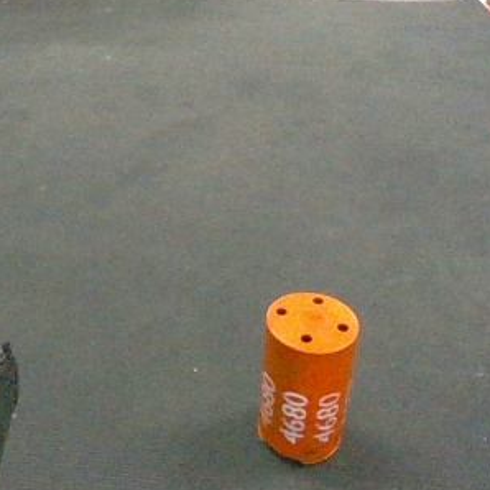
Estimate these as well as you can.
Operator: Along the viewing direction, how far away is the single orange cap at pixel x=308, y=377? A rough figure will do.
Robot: about 31cm
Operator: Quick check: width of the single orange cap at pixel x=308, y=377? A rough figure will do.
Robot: about 4cm
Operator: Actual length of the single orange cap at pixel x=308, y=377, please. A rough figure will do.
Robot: about 9cm
